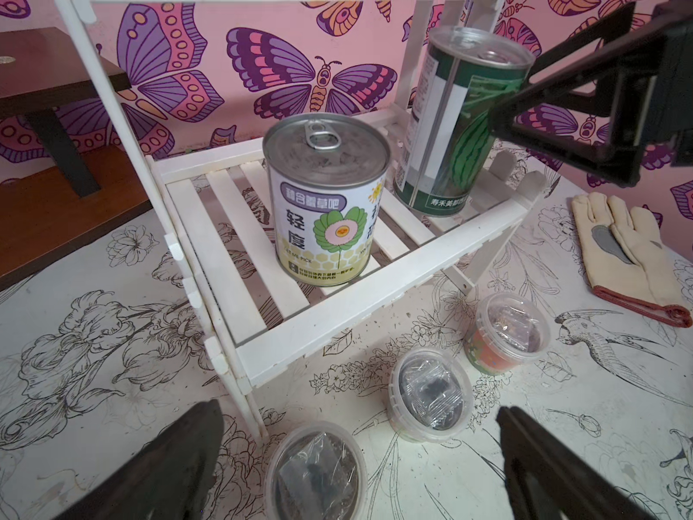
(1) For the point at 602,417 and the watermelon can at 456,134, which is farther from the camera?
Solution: The point at 602,417.
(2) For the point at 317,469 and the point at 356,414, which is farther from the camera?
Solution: The point at 356,414.
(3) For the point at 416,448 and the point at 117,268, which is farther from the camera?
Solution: The point at 117,268.
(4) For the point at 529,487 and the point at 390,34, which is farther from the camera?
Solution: The point at 390,34.
